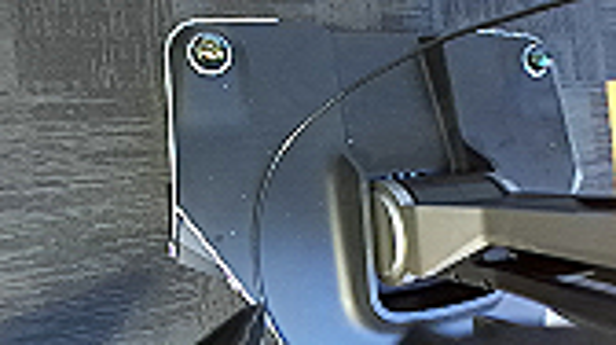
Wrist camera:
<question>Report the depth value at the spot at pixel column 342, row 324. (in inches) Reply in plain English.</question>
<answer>The depth of the spot at pixel column 342, row 324 is 16.0 in.</answer>
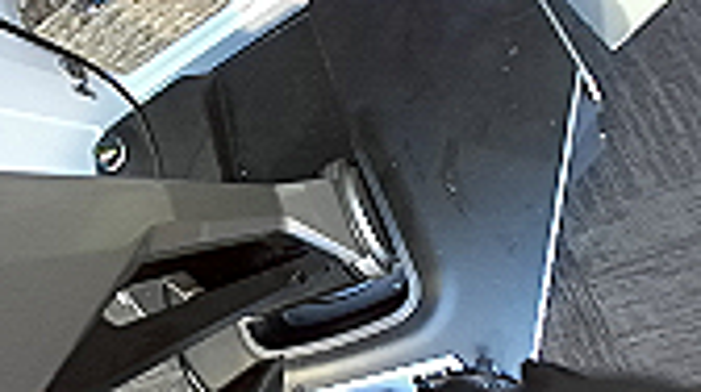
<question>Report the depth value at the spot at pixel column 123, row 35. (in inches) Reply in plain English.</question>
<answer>The depth of the spot at pixel column 123, row 35 is 26.8 in.</answer>
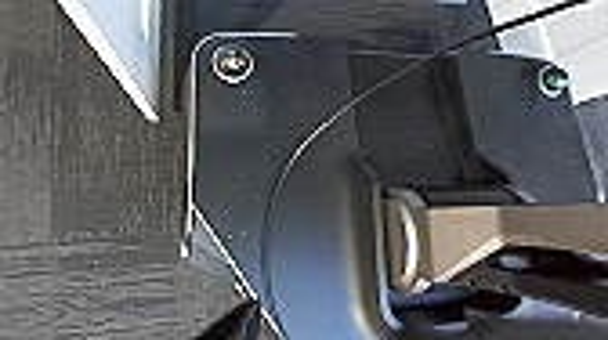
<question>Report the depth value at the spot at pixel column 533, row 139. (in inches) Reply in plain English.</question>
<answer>The depth of the spot at pixel column 533, row 139 is 21.0 in.</answer>
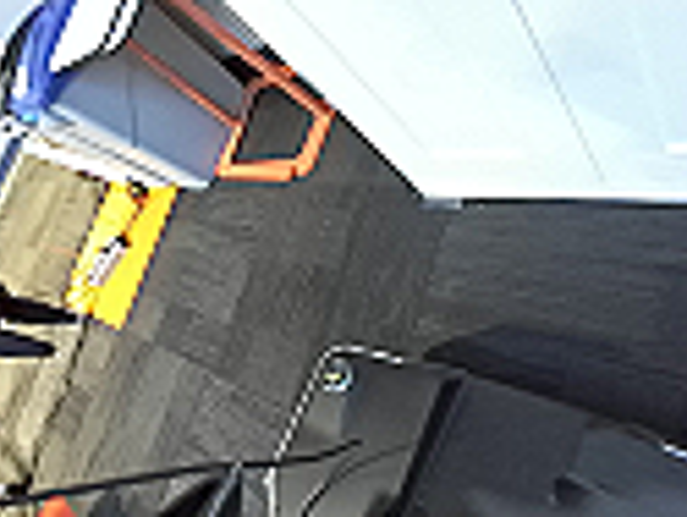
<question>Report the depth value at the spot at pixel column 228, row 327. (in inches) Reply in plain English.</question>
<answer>The depth of the spot at pixel column 228, row 327 is 56.6 in.</answer>
